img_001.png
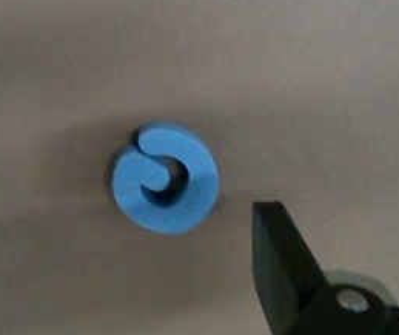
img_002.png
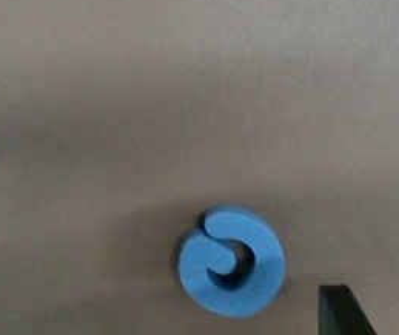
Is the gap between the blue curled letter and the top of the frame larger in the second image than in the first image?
Yes
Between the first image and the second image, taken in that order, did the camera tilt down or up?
Up
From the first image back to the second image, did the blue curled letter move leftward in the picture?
No
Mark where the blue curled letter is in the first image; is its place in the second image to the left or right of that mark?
Right
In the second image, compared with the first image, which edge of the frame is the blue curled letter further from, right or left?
Left
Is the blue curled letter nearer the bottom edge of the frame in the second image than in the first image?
Yes
